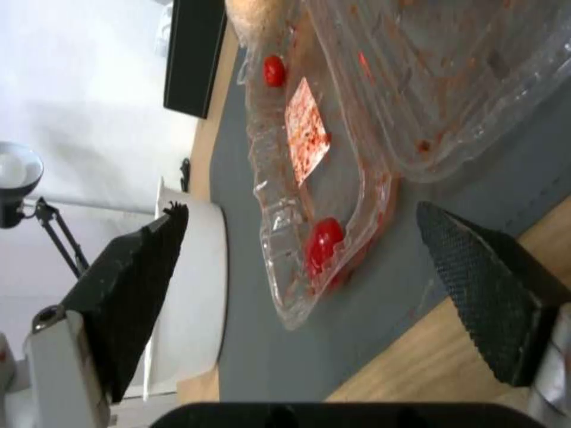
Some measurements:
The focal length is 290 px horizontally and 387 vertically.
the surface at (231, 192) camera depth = 16.3 in
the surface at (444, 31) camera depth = 4.9 in
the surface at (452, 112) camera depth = 4.7 in
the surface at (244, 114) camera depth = 15.3 in
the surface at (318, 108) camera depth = 8.1 in
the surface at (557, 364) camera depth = 2.6 in
